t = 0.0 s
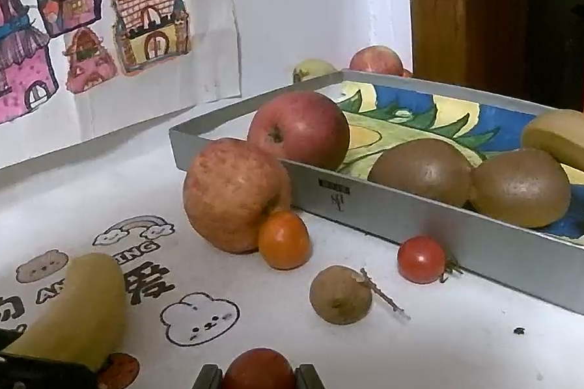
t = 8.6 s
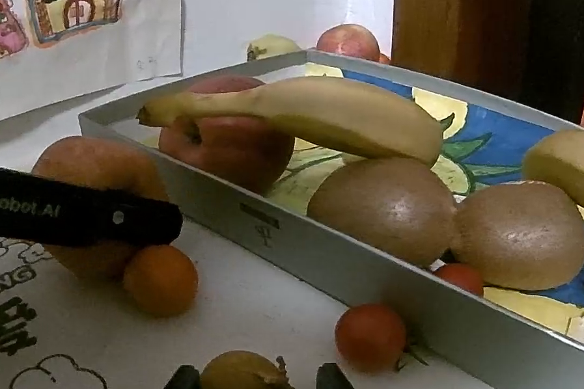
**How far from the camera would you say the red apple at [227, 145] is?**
9.2 in

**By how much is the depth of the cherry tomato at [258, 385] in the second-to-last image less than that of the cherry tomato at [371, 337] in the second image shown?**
1.4 in

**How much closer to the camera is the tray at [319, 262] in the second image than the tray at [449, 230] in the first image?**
1.7 in

